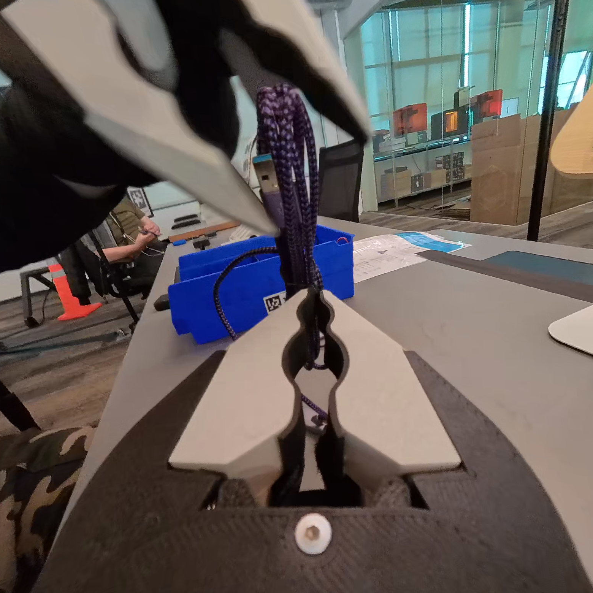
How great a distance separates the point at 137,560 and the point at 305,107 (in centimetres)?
12.4

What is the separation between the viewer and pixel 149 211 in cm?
337.3

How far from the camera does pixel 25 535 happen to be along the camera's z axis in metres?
0.272

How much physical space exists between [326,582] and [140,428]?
0.169 feet

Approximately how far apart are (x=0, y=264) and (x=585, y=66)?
6270 mm

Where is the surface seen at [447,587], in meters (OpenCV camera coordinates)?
(0.022, 0.042, 0.039)

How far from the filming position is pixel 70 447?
34.5 cm

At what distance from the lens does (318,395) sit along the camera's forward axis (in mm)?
304

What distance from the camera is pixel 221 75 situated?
16.3 cm

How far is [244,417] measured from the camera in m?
0.072

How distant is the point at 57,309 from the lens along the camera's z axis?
139.32 inches

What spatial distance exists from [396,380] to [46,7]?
15.5 cm

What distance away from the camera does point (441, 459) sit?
60mm

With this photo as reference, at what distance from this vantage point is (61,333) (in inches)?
111.97

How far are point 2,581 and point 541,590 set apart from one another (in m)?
0.376

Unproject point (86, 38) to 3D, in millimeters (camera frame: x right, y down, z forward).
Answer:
(-64, -78, 108)

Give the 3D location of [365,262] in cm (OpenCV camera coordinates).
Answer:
(15.6, -6.6, 67.2)
